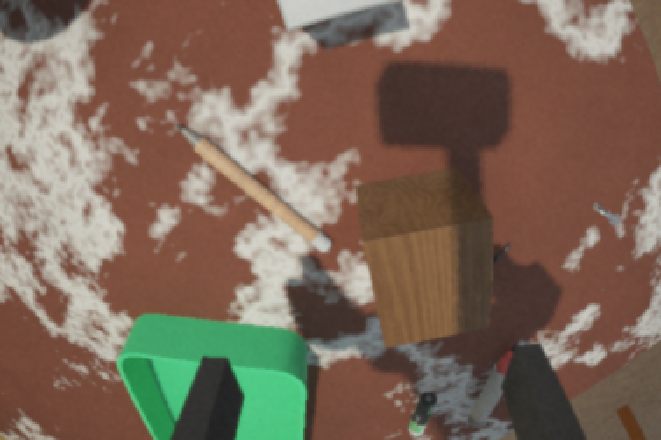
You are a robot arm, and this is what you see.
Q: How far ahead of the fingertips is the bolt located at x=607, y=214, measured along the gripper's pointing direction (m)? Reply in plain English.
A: Only counting the approach direction, the bolt located at x=607, y=214 is forward of the fingertip plane by 0.108 metres.
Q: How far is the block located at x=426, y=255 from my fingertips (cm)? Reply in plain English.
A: The block located at x=426, y=255 is located 5.9 centimetres from the end effector's fingertips.
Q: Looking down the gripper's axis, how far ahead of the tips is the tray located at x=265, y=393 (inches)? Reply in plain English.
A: The tray located at x=265, y=393 lies ahead of the gripper tips, along the gripper axis, by 3.8 inches.
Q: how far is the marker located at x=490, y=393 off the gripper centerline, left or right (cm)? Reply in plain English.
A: The TCP must translate sideways to align with the marker located at x=490, y=393, by 9.9 centimetres right.
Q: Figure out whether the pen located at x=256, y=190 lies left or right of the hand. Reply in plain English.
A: The lateral correction needed for the pen located at x=256, y=190 is to the left.
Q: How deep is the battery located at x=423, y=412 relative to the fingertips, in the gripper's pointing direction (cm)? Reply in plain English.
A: Only counting the approach direction, the battery located at x=423, y=412 is forward of the fingertip plane by 9.5 centimetres.
